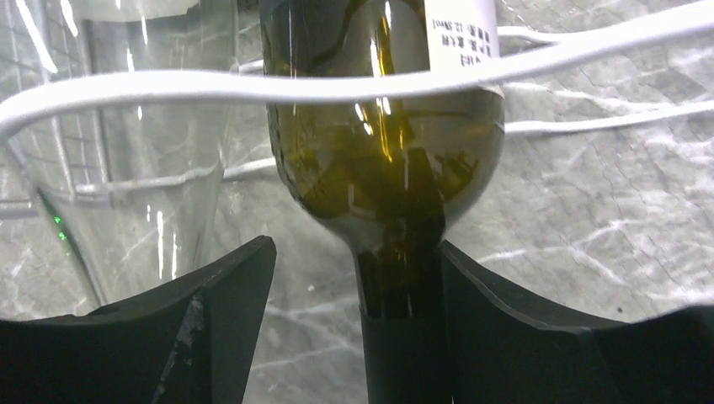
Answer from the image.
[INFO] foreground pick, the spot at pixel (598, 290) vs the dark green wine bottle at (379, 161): dark green wine bottle at (379, 161)
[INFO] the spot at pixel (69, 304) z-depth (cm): 17.3
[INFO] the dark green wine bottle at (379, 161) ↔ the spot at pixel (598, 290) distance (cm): 13.5
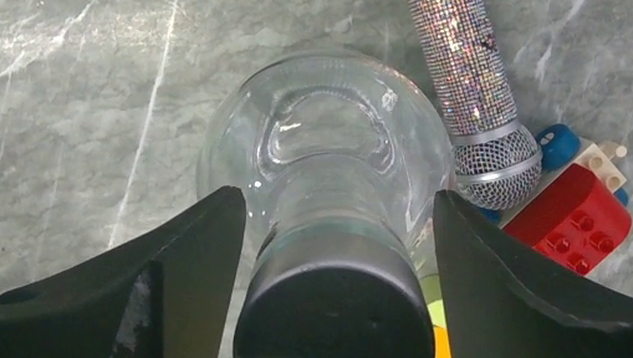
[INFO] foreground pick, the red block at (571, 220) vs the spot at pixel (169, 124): red block at (571, 220)
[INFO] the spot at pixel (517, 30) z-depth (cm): 30.6
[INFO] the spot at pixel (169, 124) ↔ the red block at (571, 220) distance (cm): 22.8
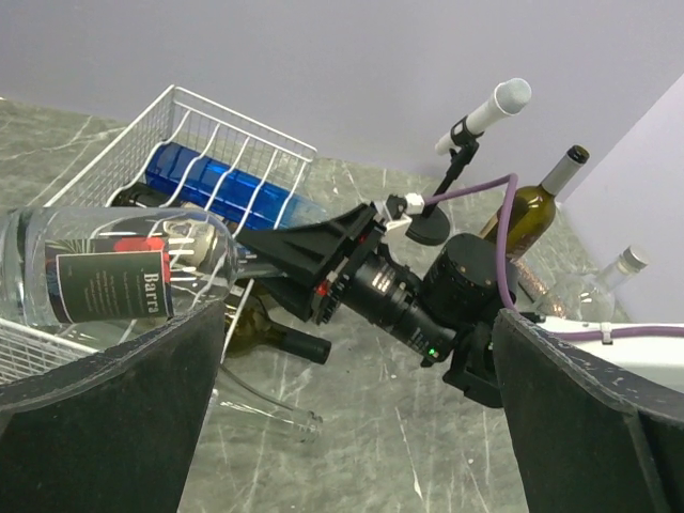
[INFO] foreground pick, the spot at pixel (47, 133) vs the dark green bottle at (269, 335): dark green bottle at (269, 335)
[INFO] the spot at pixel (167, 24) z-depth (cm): 65.5
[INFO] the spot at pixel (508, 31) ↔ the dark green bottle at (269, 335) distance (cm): 62.4
